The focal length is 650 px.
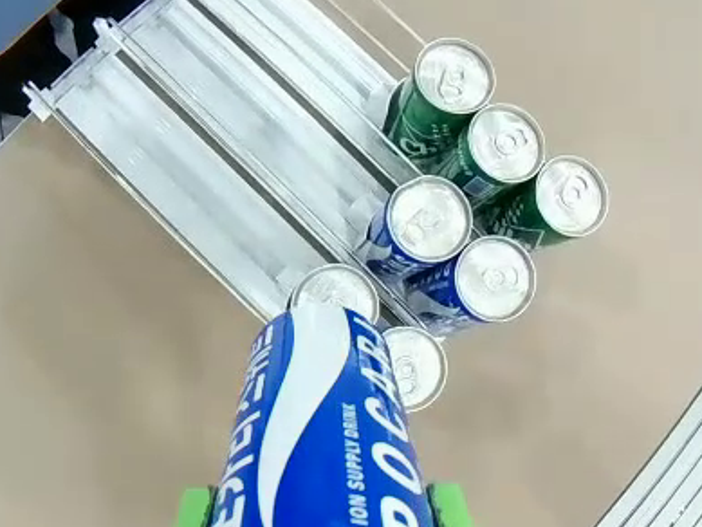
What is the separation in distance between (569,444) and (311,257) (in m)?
0.271

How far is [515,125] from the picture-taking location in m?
0.396

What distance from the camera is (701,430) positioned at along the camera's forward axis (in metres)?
0.686

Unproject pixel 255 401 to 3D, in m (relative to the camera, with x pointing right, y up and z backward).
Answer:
(-0.024, -0.034, -0.157)

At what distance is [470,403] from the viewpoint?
514 mm

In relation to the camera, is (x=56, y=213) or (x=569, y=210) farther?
(x=56, y=213)

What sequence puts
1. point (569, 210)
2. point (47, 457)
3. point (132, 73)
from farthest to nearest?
point (132, 73)
point (47, 457)
point (569, 210)

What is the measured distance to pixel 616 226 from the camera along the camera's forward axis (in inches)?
21.68

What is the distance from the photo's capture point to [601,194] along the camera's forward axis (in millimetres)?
398

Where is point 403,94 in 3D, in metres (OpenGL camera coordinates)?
(0.035, 0.113, -0.424)

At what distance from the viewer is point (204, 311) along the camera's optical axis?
1.625 ft

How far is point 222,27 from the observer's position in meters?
0.521

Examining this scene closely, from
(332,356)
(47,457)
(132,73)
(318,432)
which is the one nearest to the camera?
(318,432)

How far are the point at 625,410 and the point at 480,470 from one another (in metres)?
0.145

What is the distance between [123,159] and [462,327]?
0.962 ft

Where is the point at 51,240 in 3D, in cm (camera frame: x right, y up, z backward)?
(-24.0, 2.1, -48.6)

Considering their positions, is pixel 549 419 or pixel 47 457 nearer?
pixel 47 457

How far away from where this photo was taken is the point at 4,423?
462mm

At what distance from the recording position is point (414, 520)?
0.372 feet

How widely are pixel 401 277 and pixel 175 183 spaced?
19.6 cm

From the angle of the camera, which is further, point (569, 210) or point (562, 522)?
point (562, 522)

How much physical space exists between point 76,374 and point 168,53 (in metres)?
0.273

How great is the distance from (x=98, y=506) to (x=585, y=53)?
0.586 meters
